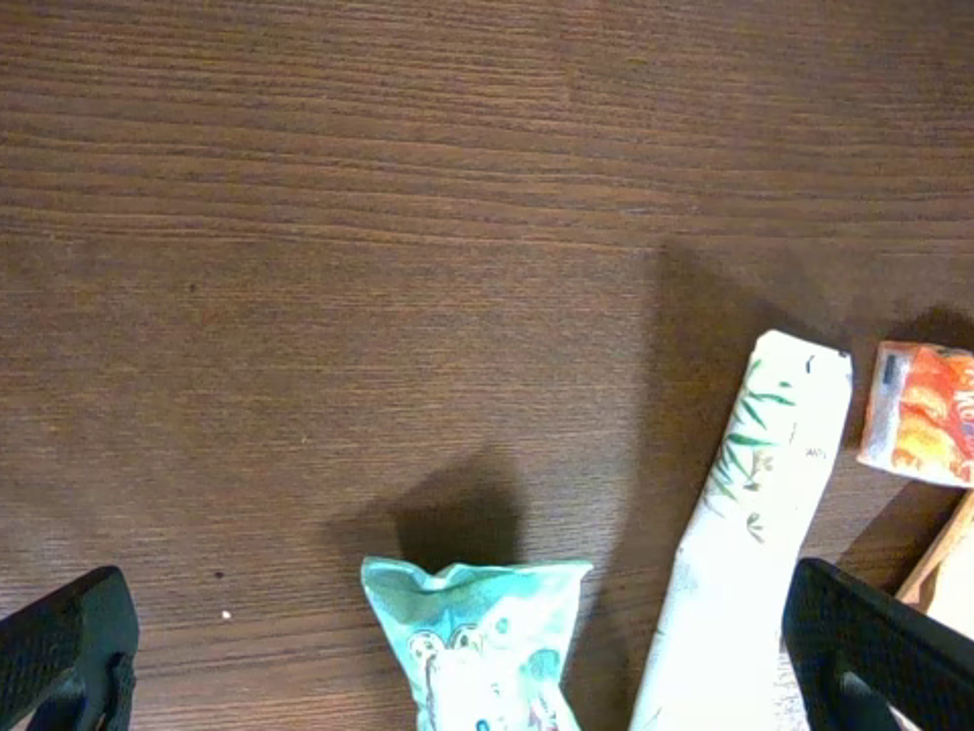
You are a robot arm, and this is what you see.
Input: At what distance from the camera does the pale green pouch appear? A rough figure will do. Say it as you would aloud.
Output: Twenty-three centimetres
Input: Give me the in-plane correction for aiming the gripper at the pale green pouch. A rough figure will do. Say it as you would aloud.
Output: One centimetre to the right, then eleven centimetres down
